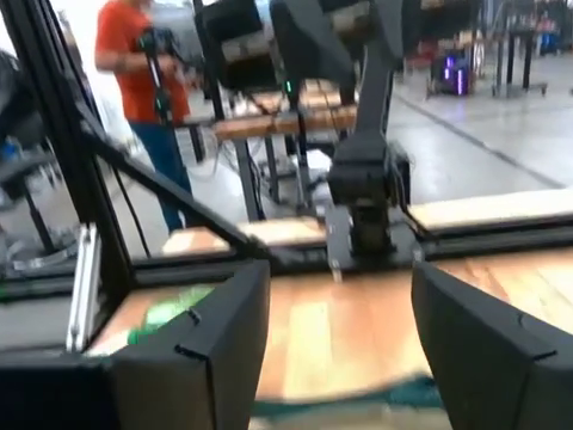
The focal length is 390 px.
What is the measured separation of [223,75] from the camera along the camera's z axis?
269 mm

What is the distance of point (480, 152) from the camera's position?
3.281 metres

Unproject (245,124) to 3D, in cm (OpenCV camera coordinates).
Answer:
(-17.6, -39.2, 169.5)

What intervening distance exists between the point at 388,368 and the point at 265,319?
307 millimetres

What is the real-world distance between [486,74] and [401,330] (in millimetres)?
5714

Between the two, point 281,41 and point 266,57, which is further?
point 266,57

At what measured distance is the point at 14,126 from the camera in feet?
2.086

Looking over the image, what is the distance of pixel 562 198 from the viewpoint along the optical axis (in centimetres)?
59.8

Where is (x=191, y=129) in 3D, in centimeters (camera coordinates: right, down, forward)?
(-45.2, -41.0, 188.6)

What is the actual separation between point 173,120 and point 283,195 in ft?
3.418

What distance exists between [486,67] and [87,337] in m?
5.854

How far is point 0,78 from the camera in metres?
0.627

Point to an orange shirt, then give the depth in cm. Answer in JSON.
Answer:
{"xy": [134, 48], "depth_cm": 178.3}

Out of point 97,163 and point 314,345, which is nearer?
point 314,345

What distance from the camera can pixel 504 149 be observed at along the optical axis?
3.256 metres

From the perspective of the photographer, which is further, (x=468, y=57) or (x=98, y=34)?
(x=468, y=57)

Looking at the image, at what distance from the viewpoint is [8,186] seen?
2399 millimetres

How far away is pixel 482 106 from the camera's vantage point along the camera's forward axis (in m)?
4.809
